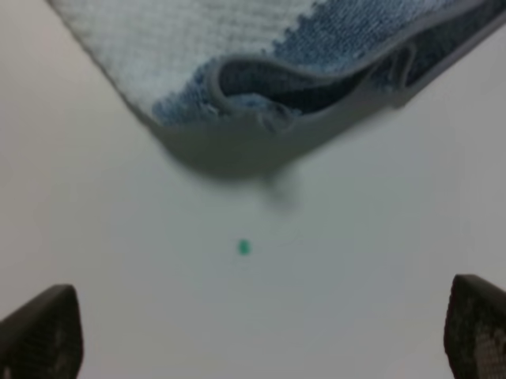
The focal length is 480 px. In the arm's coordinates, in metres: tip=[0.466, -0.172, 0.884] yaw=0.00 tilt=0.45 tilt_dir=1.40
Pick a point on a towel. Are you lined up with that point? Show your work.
Towel: pixel (271, 66)
Going straight down, the gripper lands at: (230, 259)
Offset right in the picture ~ 0.016 m
Offset up in the picture ~ 0.091 m
Picture right, in the arm's axes = (cos(yaw), sin(yaw)) = (cos(0.00), sin(0.00)) = (1.000, 0.000)
Picture up, in the arm's axes = (-sin(yaw), cos(yaw)) = (0.000, 1.000)
Move = offset right * picture right + offset up * picture up = 0.016 * (1.000, 0.000) + 0.091 * (0.000, 1.000) = (0.016, 0.091) m
Goal = tip + move = (0.466, -0.172) + (0.016, 0.091) = (0.482, -0.081) m
Distance to move = sqrt(0.016**2 + 0.091**2) = 0.092 m
Lined up (within 0.02 m)? 0.092 >= 0.02, so no
